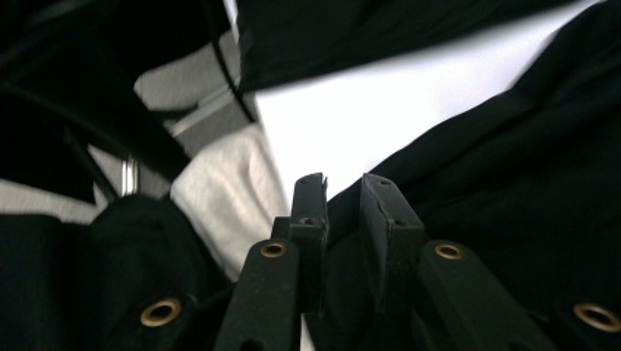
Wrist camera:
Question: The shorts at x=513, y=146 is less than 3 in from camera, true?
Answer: no

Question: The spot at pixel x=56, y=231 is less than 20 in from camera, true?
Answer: yes

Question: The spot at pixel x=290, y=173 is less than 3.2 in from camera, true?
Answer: no

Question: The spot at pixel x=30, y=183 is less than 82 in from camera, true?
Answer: yes

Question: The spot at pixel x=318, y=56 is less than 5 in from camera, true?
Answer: no

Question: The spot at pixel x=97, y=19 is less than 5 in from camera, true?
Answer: no

